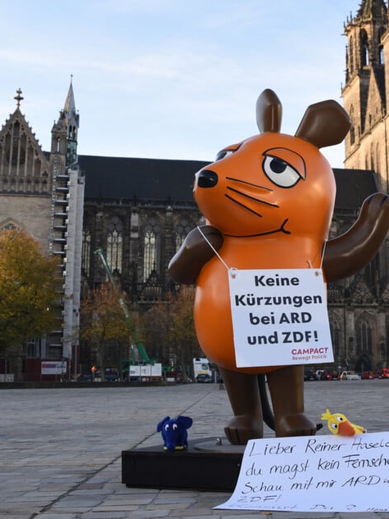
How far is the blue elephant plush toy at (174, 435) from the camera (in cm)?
473.4
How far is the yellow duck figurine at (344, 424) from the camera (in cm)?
439.8
